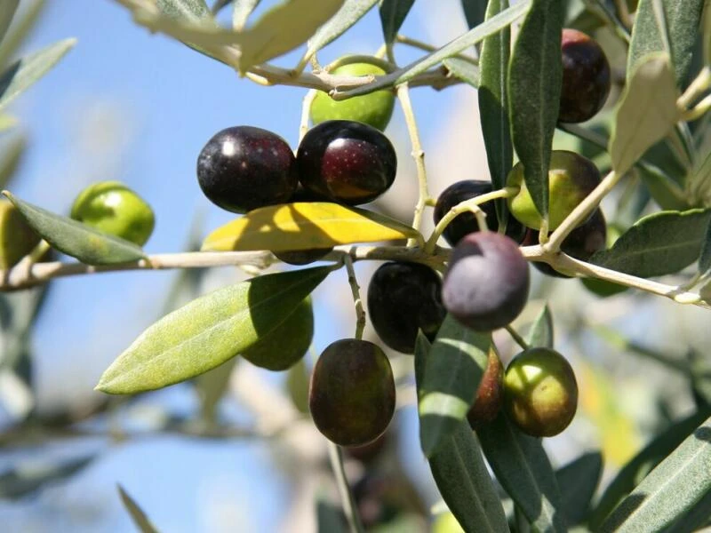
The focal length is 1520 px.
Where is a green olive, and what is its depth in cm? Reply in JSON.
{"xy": [560, 188], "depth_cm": 32.1}
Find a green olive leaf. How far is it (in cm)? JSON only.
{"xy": [208, 330], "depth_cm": 31.7}
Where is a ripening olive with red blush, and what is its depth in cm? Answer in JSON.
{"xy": [246, 169], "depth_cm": 30.3}
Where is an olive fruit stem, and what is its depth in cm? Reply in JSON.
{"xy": [416, 156], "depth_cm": 33.2}
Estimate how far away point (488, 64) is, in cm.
31.0
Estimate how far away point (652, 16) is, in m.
0.309
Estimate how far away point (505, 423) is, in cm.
33.4
